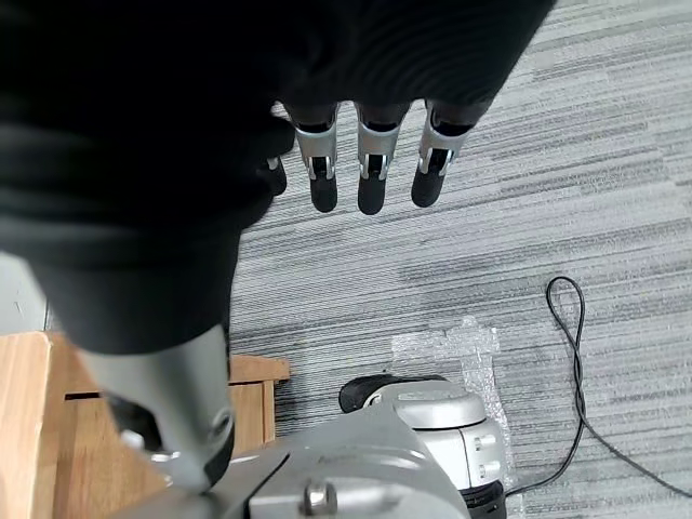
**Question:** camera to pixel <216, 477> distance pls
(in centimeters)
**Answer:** Pixel <216, 477> sits about 10.0 centimeters away.

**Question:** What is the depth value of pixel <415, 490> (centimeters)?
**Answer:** Approximately 14.5 centimeters.

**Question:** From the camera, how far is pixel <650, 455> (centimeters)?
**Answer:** 51.4 centimeters or so.

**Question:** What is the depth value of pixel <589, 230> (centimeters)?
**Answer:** Its depth is about 62.4 centimeters.

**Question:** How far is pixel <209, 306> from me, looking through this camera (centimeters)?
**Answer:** Looks like 6.4 centimeters.

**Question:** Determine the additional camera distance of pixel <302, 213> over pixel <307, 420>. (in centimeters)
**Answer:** Pixel <302, 213> is 13.3 centimeters farther back.

